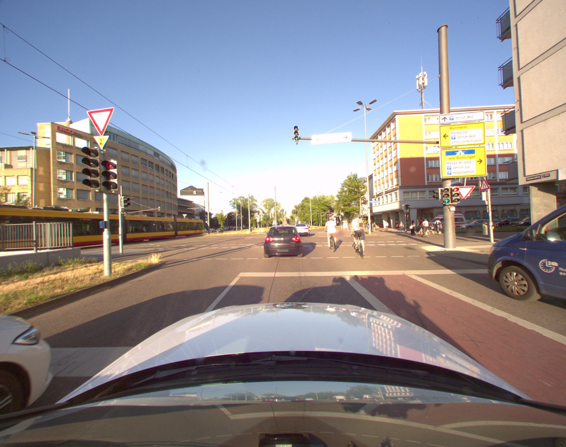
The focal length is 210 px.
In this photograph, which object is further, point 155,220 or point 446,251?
point 155,220

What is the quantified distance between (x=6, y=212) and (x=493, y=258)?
81.7 ft

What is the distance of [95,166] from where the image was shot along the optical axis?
5.57 metres

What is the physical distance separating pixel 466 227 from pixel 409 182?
2046 centimetres

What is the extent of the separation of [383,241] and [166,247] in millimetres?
16090

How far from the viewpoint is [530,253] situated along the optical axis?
386cm

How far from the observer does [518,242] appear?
411 cm

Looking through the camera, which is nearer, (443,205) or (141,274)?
(141,274)

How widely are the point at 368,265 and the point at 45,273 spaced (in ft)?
35.6

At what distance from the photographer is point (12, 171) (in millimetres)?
43884

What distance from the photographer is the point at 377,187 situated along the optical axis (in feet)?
172

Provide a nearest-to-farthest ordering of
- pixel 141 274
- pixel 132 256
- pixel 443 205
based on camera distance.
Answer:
pixel 141 274, pixel 132 256, pixel 443 205

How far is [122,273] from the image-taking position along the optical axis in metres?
6.13

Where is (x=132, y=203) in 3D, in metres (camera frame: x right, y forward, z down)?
(-38.93, 53.38, -4.62)

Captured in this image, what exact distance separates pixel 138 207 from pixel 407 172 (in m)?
63.5

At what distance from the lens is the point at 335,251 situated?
431 inches

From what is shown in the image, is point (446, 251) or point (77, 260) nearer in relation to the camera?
point (77, 260)

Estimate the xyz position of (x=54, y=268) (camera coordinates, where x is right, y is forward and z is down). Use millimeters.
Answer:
(-8258, 7514, 1623)

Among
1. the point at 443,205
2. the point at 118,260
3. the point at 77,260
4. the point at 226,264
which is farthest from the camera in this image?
the point at 443,205

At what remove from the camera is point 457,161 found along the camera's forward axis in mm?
10772

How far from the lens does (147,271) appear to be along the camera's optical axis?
6.90m

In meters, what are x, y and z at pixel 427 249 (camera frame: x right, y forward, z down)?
(7.32, 11.06, 1.41)

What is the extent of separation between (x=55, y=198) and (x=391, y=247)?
56.9m
